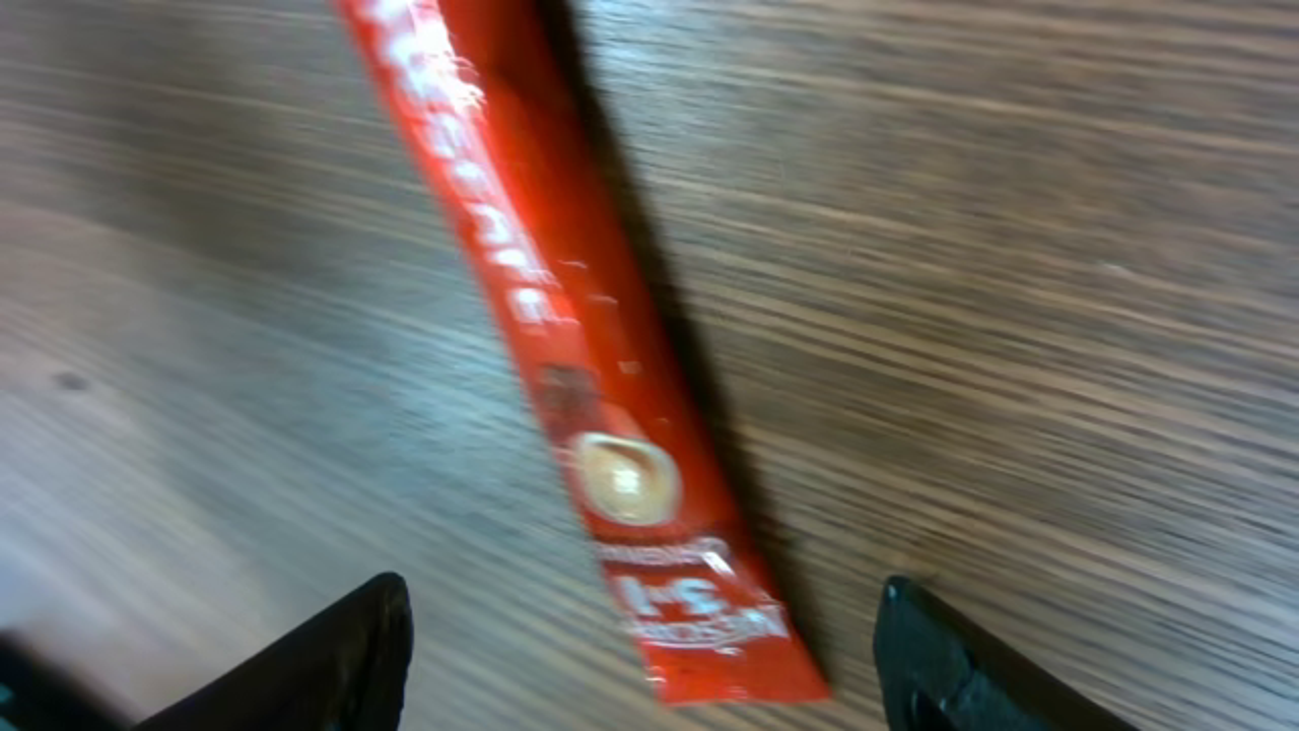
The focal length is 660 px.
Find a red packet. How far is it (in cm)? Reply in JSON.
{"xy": [457, 53], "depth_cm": 8.1}
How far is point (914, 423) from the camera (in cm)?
8.7
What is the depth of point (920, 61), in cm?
7.1
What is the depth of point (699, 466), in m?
0.096
